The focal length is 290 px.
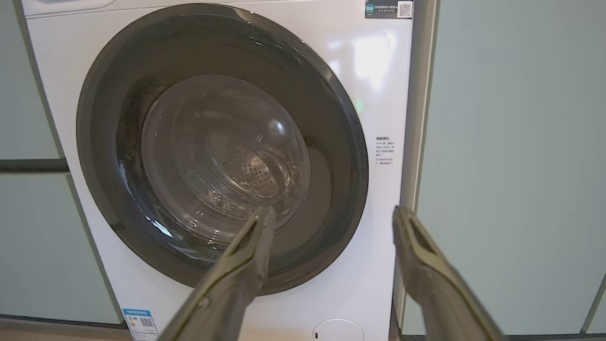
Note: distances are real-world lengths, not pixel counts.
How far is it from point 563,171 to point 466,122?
8.33 inches

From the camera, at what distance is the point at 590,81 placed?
425 millimetres

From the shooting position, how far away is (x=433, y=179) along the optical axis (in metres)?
0.51

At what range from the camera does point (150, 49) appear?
0.45 metres

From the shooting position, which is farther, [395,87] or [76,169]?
[76,169]

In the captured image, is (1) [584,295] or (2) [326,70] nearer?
(2) [326,70]

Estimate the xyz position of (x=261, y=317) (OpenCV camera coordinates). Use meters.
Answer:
(-0.088, 0.312, 0.637)

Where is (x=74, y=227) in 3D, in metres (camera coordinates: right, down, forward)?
(-0.464, 0.116, 0.627)

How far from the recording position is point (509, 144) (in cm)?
47.3

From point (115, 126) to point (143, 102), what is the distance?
0.208ft

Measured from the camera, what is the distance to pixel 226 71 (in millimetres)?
468

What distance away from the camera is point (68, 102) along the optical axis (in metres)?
0.52

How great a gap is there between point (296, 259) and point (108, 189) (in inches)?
13.93

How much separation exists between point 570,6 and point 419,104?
10.49 inches

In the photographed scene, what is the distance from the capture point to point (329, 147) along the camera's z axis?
1.540 feet

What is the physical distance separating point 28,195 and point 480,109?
0.87 meters

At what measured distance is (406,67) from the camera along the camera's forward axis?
0.44 m

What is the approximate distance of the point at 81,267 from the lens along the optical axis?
668 mm

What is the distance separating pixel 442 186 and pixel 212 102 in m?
0.43

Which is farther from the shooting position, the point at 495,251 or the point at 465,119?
the point at 495,251

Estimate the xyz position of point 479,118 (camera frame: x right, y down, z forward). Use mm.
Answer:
(295, -87, 464)

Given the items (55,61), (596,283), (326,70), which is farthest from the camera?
(596,283)

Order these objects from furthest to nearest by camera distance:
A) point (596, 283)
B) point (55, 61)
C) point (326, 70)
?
point (596, 283), point (55, 61), point (326, 70)
